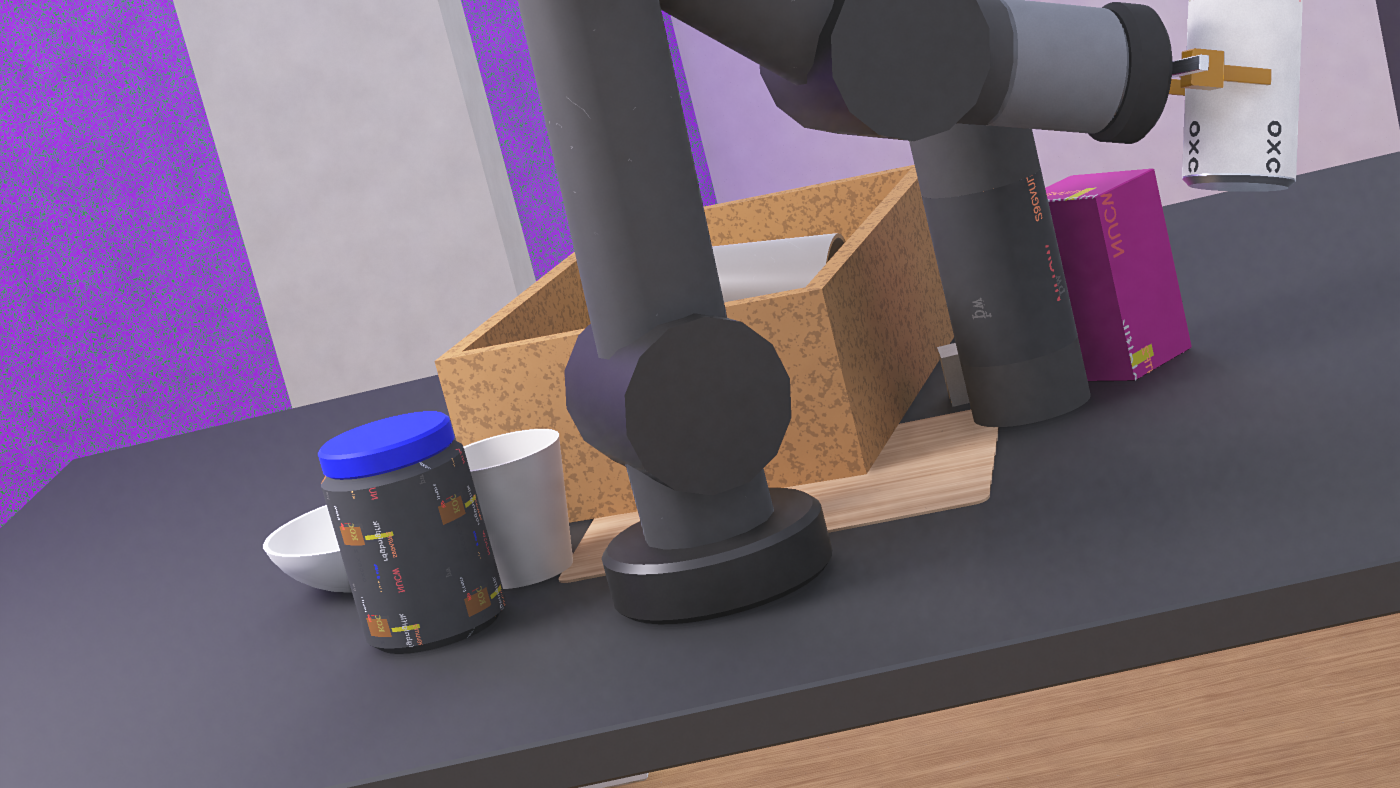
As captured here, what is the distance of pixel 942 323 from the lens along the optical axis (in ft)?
6.206

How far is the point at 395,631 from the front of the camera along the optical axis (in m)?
1.498

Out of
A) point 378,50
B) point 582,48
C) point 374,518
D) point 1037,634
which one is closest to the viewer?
point 1037,634

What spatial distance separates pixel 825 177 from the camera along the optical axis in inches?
199.61

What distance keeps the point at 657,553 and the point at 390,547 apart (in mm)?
155

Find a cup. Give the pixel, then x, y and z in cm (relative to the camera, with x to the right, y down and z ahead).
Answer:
(523,504), at (-10.4, 6.5, 155.7)

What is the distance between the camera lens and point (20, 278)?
4034 millimetres

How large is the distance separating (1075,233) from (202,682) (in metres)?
0.611

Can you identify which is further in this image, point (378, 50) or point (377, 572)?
point (378, 50)

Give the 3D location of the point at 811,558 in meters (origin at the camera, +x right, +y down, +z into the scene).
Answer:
(0.061, 0.090, 1.442)

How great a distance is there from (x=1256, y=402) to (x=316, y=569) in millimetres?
580

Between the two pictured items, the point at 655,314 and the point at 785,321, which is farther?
the point at 785,321

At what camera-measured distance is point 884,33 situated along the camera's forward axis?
1.424 m

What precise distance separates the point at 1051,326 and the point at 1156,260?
11.1cm

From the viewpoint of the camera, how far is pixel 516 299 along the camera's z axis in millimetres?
1821

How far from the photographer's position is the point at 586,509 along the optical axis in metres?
1.682

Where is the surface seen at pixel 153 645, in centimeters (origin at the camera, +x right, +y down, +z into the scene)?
(-34.3, 15.8, 165.6)

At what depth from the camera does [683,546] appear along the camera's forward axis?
144.3 cm
